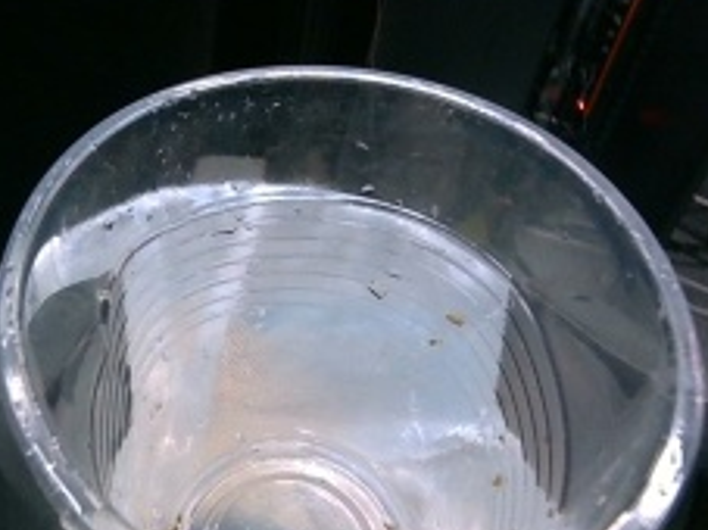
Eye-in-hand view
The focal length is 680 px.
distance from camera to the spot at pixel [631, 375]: 0.09 m.
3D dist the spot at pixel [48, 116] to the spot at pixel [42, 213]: 1.30 m.
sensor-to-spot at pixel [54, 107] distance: 1.22 m.
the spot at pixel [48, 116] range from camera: 1.22 m.
